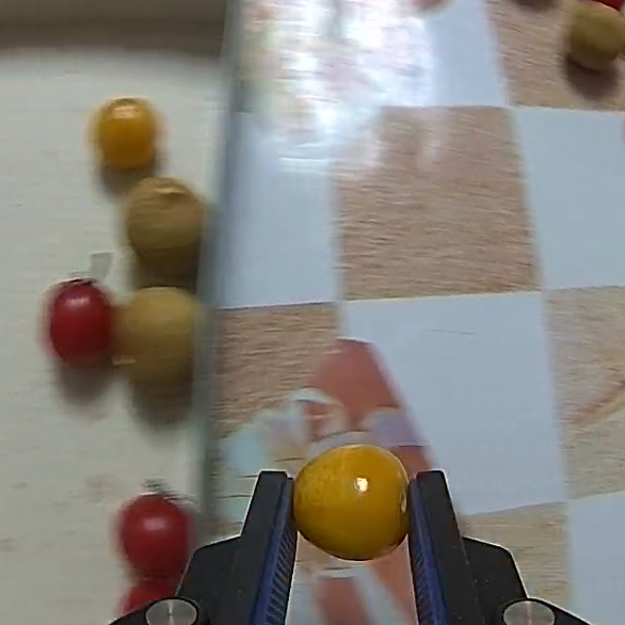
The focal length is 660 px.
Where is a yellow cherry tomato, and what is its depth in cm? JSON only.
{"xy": [350, 503], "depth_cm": 11.0}
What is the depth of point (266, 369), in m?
0.190
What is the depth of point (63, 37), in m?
0.200
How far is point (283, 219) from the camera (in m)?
0.200
